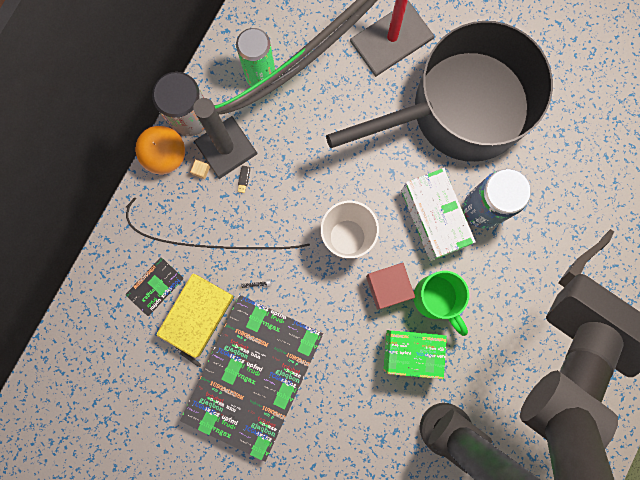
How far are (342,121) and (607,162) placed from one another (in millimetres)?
455

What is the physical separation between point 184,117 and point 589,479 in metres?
0.763

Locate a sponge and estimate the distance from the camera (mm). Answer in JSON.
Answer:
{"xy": [195, 315], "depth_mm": 1051}

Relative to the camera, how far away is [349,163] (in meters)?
1.115

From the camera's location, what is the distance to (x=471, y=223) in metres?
1.095

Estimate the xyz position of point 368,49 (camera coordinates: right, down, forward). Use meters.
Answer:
(0.083, -0.326, 1.124)

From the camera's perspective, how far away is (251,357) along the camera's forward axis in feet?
3.440

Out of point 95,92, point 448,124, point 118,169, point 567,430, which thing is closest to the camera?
point 567,430

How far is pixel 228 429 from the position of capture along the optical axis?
103.5 cm

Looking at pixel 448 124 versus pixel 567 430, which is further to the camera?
pixel 448 124

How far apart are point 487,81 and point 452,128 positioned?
0.340 ft

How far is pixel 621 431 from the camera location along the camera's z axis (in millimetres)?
1058

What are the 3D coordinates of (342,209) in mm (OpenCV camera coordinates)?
(35, -48, 1035)

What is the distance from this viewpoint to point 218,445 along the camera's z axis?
1.057 meters

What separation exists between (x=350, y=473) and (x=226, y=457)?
0.658 ft

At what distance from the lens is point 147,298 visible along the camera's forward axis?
108.6 cm

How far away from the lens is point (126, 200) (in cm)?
110.8

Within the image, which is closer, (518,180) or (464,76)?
(518,180)

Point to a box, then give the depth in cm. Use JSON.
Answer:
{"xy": [415, 354], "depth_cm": 99.8}
